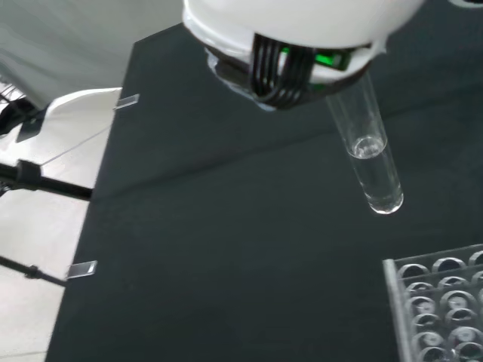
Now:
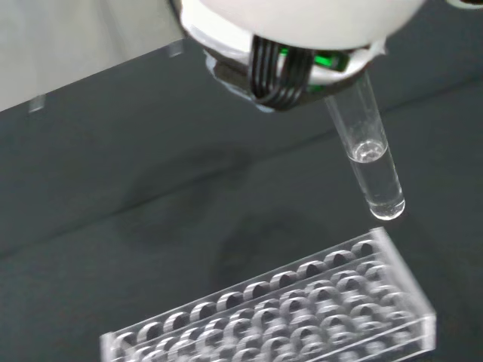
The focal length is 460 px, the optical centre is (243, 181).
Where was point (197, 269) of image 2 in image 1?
[471, 199]
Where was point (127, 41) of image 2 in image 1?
out of view
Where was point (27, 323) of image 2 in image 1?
[264, 231]
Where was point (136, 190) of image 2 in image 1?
[378, 100]
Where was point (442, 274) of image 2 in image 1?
out of view
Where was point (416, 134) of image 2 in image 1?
out of view
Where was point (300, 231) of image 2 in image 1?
out of view
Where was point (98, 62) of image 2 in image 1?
out of view
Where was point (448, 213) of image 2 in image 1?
out of view
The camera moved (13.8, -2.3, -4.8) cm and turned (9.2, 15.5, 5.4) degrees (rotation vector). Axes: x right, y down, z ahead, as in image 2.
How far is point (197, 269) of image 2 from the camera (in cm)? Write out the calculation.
Same point in image 1: (471, 199)
Lens distortion: small
With the camera's turn undone = (471, 199) rotated by (-9.2, -15.5, -5.4) degrees = (337, 255)
Shift in x = 337 - 197 = 140 px
Pixels from centre = 337 - 243 = 94 px
Depth = (focal length * move right - pixels from centre * move ahead) / shift = (460 * 13.8 - 94 * (-4.8)) / 140 = (6348 - (-451.2)) / 140 = 6799.2 / 140 = 48.6 cm
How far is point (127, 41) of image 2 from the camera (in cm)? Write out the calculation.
Same point in image 1: out of view, so can't triangulate
Depth: about 168.0 cm
